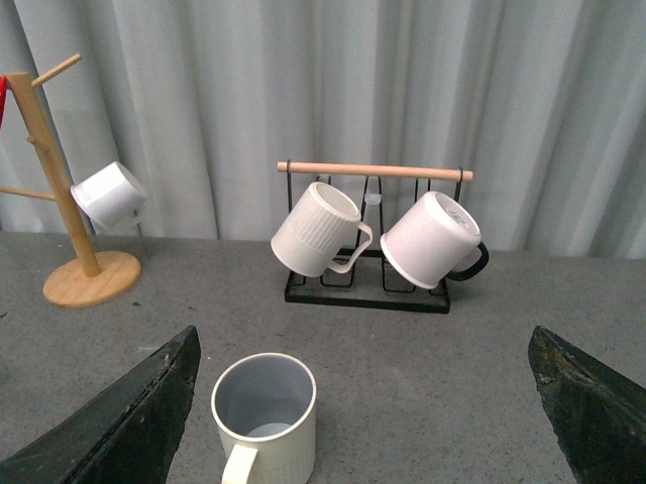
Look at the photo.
How far do I need to slide sideways to line up with the cup near column 436, row 234? Tell me briefly. -> About 11.8cm to the right.
remaining gripper advance to the cup near column 436, row 234? Tell me briefly. -> 32.4cm.
